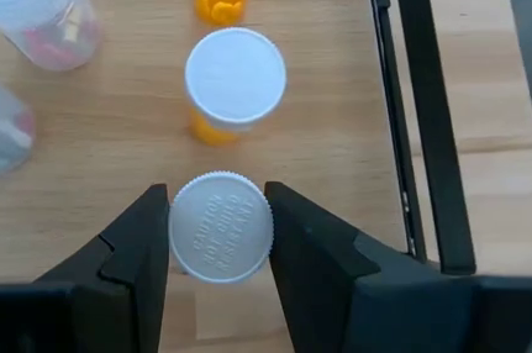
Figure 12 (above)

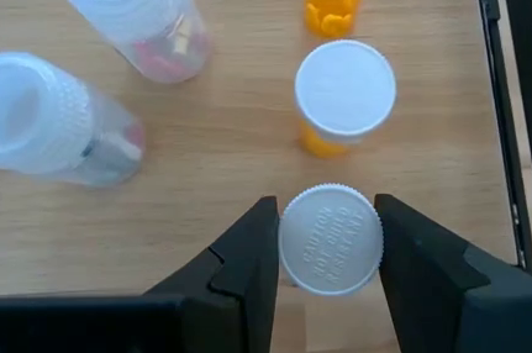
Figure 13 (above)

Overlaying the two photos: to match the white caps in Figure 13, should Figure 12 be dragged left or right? Right
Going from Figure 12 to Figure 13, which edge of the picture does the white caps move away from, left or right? Left
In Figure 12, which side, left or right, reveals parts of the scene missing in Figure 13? Right
